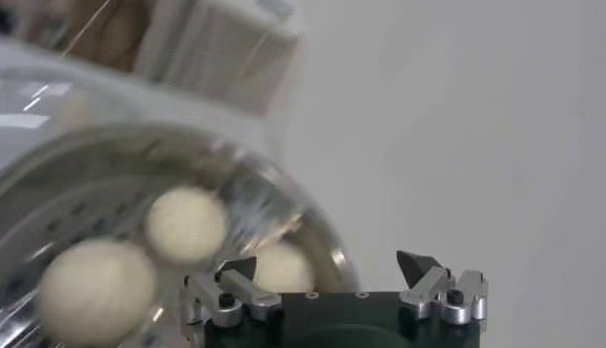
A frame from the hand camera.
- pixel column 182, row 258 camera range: 0.320 m
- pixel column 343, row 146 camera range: 0.658 m
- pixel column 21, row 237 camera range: 0.271 m
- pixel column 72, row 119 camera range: 0.559 m
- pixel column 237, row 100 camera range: 0.998 m
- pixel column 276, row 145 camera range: 0.819 m
